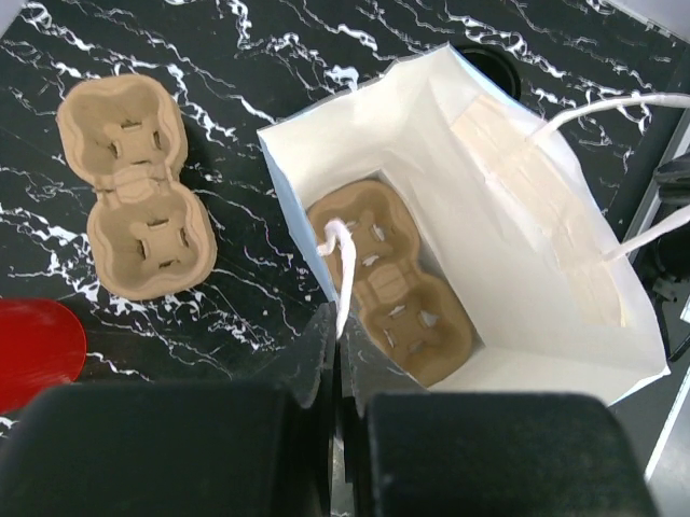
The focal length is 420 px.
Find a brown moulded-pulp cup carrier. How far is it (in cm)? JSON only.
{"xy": [123, 137], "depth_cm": 43.6}
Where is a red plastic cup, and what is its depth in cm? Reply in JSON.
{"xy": [41, 333], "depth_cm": 37.7}
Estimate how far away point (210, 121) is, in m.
0.474
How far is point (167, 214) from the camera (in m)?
0.428
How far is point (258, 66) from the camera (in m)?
0.484
